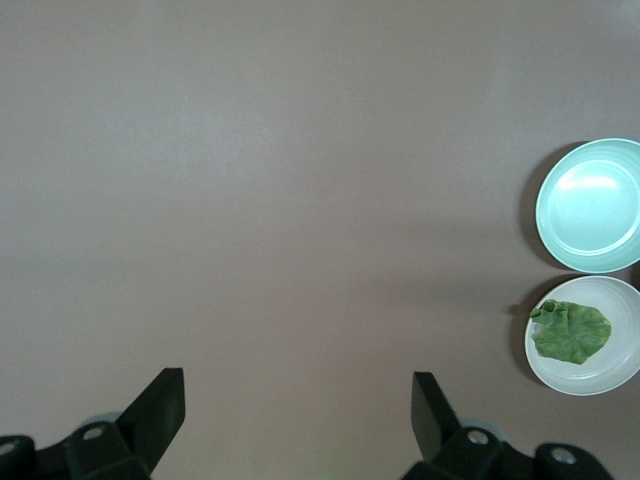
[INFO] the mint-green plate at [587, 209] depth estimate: 0.584 m
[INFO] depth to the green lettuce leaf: 0.601 m
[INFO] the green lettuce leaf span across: 0.105 m
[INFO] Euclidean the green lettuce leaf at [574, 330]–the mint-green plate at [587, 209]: 0.189 m
